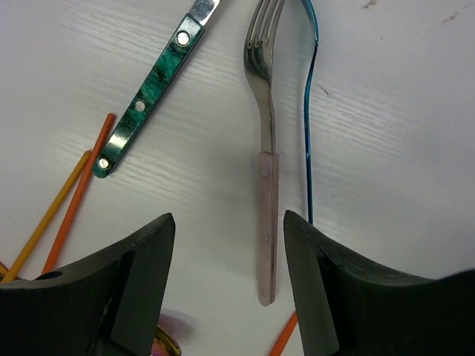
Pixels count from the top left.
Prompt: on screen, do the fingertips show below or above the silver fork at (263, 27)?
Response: below

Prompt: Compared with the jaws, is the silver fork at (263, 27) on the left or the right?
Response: right

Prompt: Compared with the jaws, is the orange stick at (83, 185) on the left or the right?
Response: left

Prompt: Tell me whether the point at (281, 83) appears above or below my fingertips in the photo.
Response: above

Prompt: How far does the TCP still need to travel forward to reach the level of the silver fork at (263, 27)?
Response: approximately 8.8 centimeters

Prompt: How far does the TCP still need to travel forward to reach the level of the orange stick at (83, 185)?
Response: approximately 4.4 centimeters

